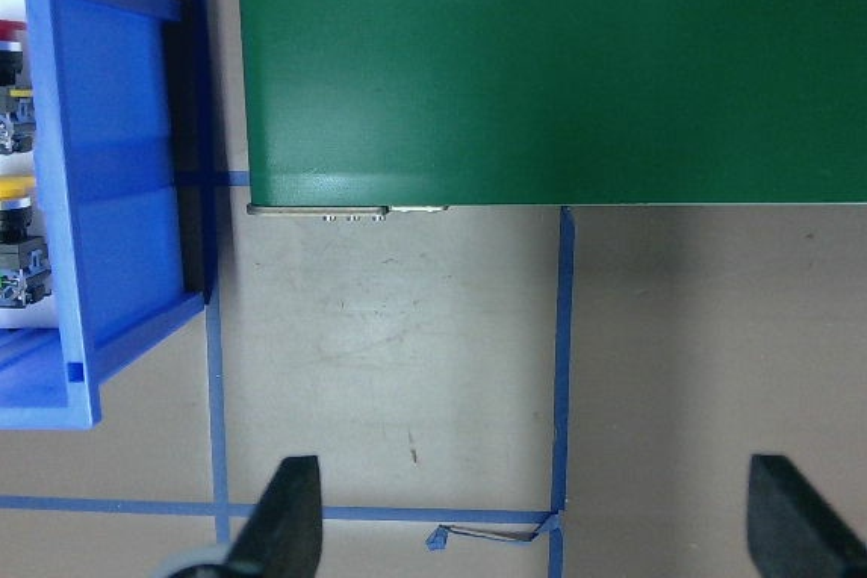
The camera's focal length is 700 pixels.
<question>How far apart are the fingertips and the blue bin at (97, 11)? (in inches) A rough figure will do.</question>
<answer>Roughly 13 inches</answer>
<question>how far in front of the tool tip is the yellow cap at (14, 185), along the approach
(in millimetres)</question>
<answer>Roughly 262 millimetres</answer>
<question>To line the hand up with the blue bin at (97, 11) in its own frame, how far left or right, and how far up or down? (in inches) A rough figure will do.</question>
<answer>Left 9 inches / up 6 inches</answer>
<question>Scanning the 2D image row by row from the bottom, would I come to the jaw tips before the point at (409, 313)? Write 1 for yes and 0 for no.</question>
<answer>1</answer>
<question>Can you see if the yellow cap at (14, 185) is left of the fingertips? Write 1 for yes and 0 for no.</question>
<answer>1</answer>
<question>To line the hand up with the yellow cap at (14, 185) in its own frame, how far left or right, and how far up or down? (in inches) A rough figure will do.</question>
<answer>Left 12 inches / up 2 inches</answer>
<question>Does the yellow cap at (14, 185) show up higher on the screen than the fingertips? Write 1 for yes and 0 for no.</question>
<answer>1</answer>
